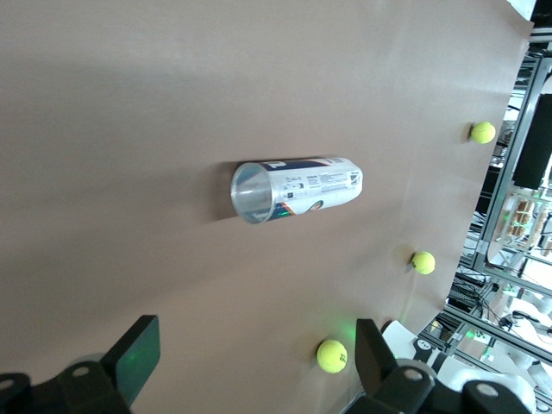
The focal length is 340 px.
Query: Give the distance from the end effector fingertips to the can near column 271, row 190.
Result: 9.9in
